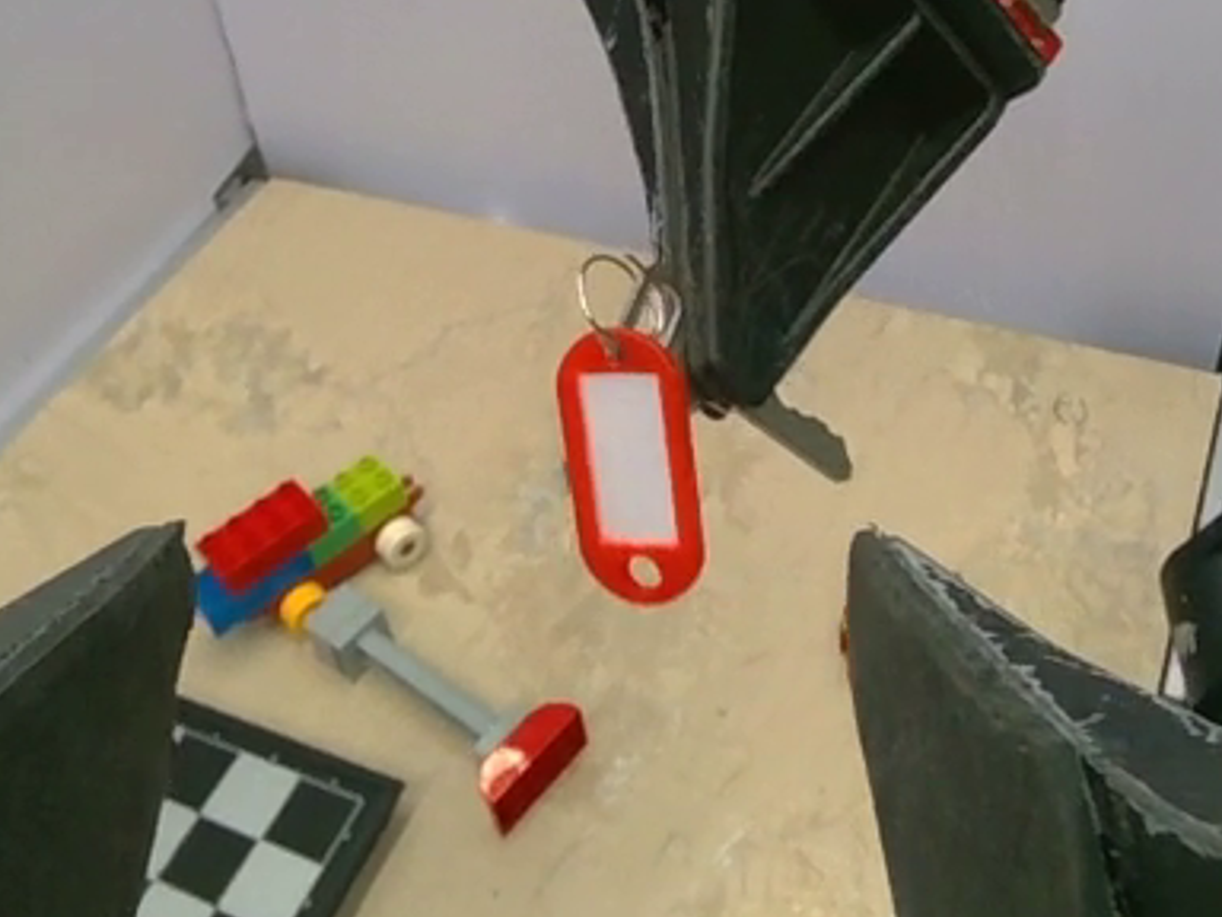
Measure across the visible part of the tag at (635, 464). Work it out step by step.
Real span ≈ 2.0 cm
Opposite edges: (568, 472), (692, 459)
Span in pixels = √((692 - 568)² + (472 - 459)²) = 125 px
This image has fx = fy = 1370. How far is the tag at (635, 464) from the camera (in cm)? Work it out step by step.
Depth = focal length × real span / span in pixels = 1370 × 2.0 / 125 = 21.9 cm
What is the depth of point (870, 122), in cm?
25.3
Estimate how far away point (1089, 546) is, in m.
0.733
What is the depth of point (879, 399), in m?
0.831
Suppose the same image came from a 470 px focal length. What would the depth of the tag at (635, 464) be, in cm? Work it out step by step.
Depth = focal length × real span / span in pixels = 470 × 2.0 / 125 = 7.5 cm
